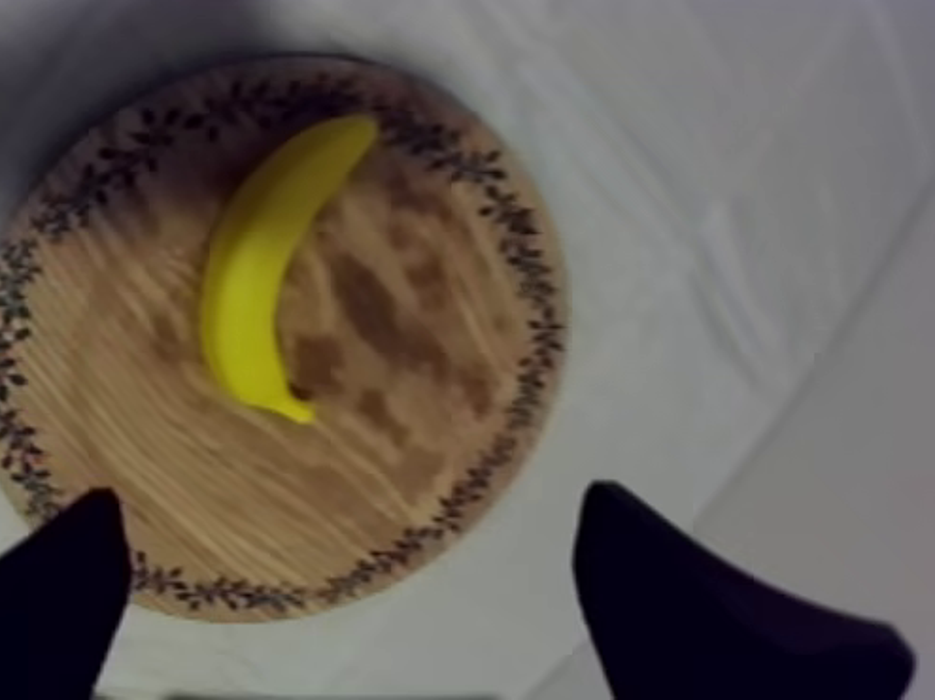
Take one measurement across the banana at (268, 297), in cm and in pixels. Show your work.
True size ≈ 12.1 cm
Edge pixels: (245, 404), (307, 129)
Size in the image = √((307 - 245)² + (404 - 129)²) = 282 px
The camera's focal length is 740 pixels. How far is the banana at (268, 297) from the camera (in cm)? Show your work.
Distance = focal length × true size / size in the image = 740 × 12.1 / 282 = 31.8 cm
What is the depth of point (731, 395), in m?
0.490
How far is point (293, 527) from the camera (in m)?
0.389
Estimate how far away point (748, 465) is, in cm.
52.9
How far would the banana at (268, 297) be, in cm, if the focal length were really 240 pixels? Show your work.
Distance = focal length × true size / size in the image = 240 × 12.1 / 282 = 10.3 cm
